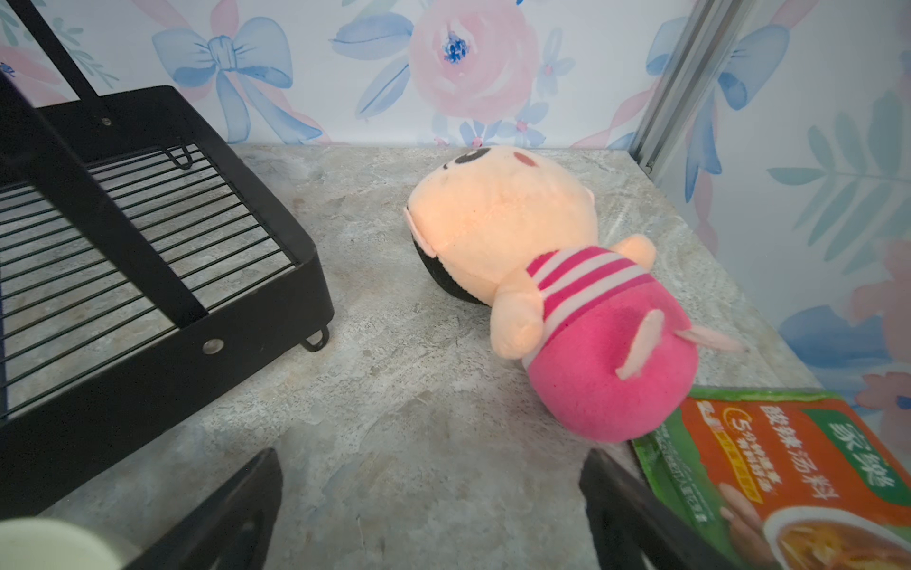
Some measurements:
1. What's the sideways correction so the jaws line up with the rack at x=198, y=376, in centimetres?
left by 12
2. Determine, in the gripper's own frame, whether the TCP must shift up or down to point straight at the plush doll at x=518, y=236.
up
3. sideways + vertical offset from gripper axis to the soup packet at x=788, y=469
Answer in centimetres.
right by 18, down by 6
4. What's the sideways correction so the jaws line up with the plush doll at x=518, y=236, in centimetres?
right by 4
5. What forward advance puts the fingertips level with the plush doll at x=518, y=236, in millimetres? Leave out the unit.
101
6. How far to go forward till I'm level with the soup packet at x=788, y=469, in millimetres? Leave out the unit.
47
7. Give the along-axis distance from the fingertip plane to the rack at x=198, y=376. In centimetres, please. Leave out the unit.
6
